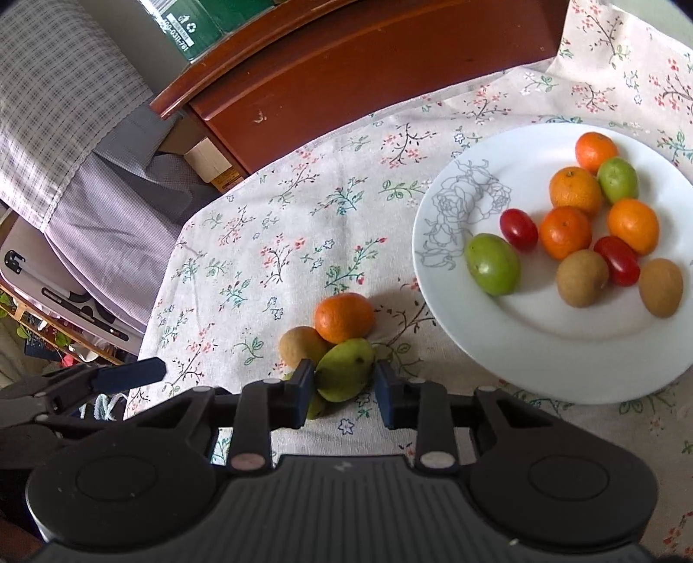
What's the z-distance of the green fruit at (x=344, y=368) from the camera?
14 cm
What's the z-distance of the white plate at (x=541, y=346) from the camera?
13 cm
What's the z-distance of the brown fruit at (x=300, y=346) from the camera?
18 cm
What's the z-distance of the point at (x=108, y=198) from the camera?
43 cm
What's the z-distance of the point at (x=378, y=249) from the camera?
22 cm
